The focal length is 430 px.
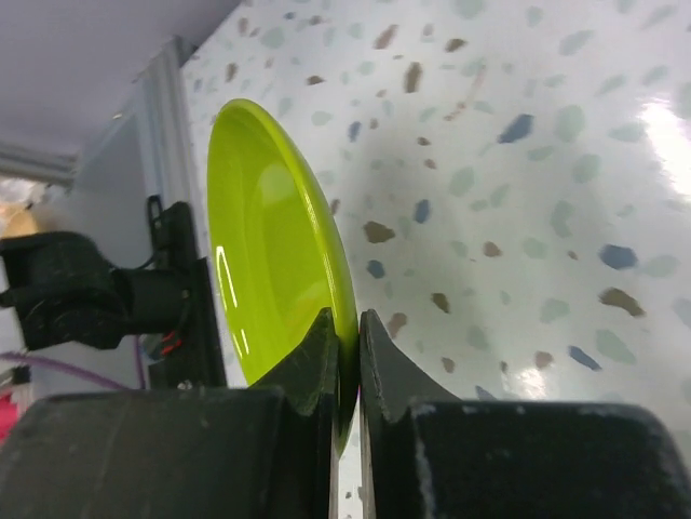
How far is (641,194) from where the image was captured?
20.4 cm

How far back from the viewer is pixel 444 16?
27.4 centimetres

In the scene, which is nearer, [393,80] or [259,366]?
[259,366]

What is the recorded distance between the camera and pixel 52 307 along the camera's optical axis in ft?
1.009

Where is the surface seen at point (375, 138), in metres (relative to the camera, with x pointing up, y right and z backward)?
(0.091, 0.015, -0.303)

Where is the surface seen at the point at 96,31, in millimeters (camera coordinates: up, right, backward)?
(249, -275, -448)

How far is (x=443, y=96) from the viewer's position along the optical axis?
0.272 meters

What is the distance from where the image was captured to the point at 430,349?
0.881 feet

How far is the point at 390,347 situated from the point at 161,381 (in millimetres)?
417

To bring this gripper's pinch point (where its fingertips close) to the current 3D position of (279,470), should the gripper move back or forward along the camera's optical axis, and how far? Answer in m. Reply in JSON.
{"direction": "back", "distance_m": 0.109}

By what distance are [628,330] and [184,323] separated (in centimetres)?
36.2

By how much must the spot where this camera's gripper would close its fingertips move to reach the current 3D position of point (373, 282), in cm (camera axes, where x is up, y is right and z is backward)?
(0.6, 1.5, -14.9)

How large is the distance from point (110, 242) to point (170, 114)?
0.631ft

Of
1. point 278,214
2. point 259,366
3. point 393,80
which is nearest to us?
point 278,214

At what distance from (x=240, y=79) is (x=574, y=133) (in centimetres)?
30.9

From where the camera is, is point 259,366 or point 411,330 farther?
point 411,330

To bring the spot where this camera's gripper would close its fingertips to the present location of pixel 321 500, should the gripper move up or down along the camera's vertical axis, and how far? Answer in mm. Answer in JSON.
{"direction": "down", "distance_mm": 19}

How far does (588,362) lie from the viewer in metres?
0.214

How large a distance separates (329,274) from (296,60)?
0.299 meters

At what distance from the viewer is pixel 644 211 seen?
0.666 feet

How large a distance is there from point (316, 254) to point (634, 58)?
0.609ft

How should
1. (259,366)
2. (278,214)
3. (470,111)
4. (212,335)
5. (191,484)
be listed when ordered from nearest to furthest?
(191,484)
(278,214)
(259,366)
(470,111)
(212,335)

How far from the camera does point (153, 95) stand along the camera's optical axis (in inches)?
19.44

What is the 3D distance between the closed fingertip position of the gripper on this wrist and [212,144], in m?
0.107

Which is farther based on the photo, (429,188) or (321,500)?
(429,188)

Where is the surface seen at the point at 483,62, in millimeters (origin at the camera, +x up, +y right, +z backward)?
(124, 79, -257)

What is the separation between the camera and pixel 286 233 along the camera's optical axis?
196 mm
